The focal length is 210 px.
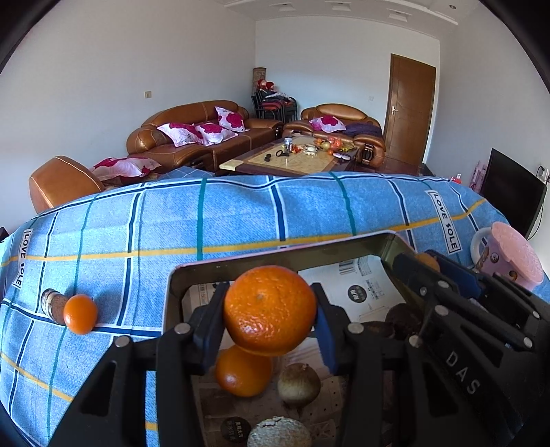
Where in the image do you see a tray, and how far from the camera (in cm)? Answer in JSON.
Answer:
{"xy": [275, 256], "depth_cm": 16.3}

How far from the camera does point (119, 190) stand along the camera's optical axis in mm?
211

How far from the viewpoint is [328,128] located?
2779mm

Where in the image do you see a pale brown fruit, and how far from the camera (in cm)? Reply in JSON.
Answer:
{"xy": [299, 383], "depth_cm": 9.9}

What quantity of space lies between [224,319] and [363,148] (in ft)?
10.18

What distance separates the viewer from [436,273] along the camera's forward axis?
0.287 ft

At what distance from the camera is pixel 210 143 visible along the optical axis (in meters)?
2.06

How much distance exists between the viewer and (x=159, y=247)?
0.19m

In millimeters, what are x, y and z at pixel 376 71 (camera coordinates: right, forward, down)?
(1955, 2548, -2968)

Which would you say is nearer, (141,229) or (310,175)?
(141,229)

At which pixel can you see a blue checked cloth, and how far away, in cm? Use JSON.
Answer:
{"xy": [241, 213], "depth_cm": 20.4}

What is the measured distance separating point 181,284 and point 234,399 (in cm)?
9.4

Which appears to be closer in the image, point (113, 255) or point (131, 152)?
point (113, 255)

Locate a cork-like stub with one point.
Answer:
(52, 306)

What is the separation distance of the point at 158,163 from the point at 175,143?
1.574ft

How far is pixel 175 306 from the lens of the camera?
13.6cm

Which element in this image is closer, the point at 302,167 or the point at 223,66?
the point at 302,167

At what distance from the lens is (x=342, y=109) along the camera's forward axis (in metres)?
2.97

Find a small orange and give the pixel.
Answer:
[81,315]

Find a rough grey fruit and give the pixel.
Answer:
[278,433]

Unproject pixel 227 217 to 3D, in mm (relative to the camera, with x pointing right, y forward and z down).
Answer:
(-41, 203, -17)

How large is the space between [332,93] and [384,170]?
1.77 m

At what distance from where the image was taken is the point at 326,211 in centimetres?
21.5
